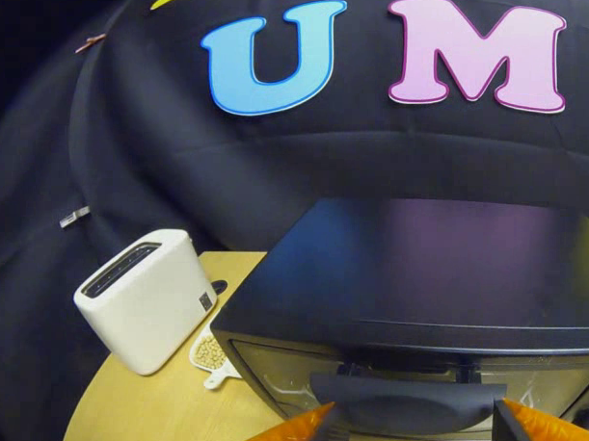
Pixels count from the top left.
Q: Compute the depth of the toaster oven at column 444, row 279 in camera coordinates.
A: Approximately 7.1 in.
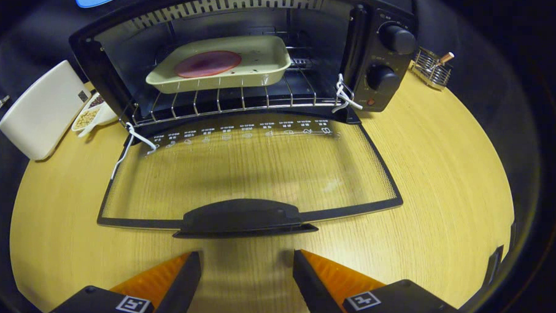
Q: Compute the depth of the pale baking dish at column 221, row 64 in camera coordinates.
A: Approximately 7.8 in.
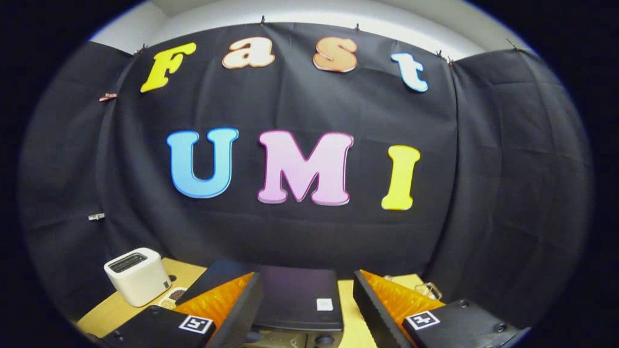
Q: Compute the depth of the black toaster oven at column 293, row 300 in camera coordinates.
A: Approximately 12.3 in.
